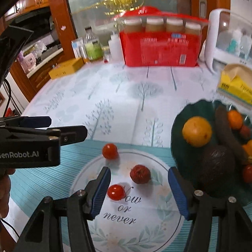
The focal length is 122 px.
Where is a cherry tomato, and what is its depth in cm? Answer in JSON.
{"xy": [109, 151], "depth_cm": 20.1}
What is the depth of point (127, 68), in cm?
40.4
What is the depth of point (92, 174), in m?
0.202
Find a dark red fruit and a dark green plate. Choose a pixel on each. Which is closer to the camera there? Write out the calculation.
Dark red fruit: at (140, 173), depth ≈ 17.4 cm
Dark green plate: at (180, 120), depth ≈ 22.1 cm
Depths: 17.4 < 22.1
Closer: dark red fruit
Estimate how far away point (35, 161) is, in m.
0.065
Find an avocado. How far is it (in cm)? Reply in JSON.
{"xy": [216, 165], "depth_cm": 13.9}
